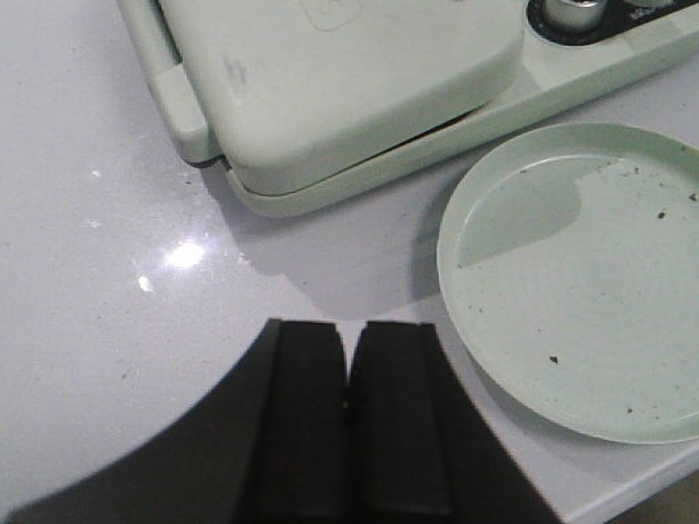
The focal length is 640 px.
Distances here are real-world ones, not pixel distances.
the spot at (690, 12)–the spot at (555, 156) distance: 4.3 in
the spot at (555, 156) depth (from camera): 15.4 in
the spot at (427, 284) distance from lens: 14.6 in
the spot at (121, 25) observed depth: 18.6 in
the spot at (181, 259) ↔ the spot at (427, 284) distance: 5.8 in
